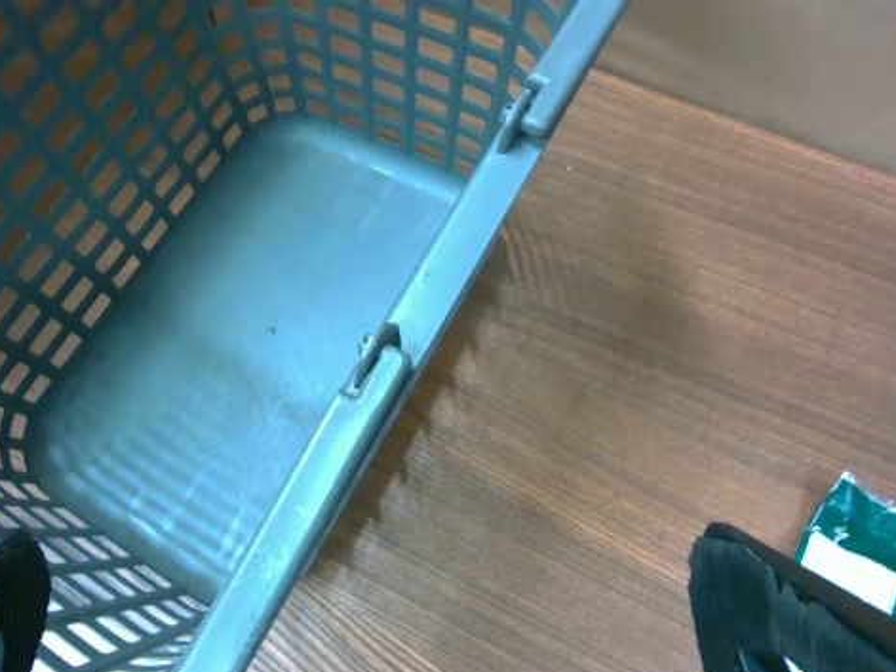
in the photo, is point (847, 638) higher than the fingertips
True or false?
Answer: false
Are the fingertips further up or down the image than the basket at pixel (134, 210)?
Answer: down
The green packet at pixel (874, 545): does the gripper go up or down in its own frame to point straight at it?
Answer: down
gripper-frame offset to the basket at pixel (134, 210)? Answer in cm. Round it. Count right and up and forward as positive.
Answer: -17, -4, 37
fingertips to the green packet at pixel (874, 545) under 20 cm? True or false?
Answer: false
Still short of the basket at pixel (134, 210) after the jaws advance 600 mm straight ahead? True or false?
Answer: false
